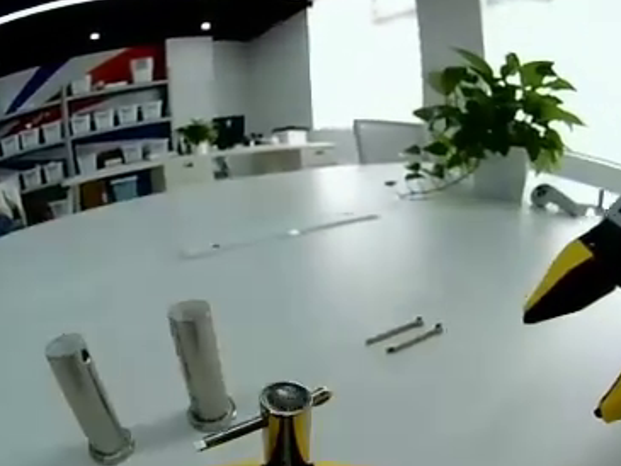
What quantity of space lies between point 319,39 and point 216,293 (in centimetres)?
461.1

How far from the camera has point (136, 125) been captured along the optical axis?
14.495 ft

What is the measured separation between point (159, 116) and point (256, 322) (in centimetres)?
510.5

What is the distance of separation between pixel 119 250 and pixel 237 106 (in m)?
5.635

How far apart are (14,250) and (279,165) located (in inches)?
126.83

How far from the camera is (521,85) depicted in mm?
684

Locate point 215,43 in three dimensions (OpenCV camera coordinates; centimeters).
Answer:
(-144.2, -319.8, 522.1)

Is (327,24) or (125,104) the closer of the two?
(327,24)

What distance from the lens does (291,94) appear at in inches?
190.02

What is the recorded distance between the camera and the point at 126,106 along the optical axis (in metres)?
4.303

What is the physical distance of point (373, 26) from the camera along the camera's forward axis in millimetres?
3363

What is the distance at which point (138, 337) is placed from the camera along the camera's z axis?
0.239m

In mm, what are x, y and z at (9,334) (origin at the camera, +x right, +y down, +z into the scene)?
(-279, 79, 239)

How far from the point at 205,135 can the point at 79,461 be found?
3300 millimetres

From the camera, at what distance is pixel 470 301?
285 mm

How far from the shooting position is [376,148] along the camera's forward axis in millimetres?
1674

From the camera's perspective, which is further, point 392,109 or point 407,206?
point 392,109

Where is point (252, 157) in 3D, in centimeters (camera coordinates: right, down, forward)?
(-65.9, -90.7, 416.5)

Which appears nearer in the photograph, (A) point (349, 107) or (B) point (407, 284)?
(B) point (407, 284)

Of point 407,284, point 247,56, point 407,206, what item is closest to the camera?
point 407,284

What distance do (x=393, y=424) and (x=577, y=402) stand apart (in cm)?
12.3

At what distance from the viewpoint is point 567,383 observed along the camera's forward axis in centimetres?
17.5

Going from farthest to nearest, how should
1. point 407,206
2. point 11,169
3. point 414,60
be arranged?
1. point 11,169
2. point 414,60
3. point 407,206
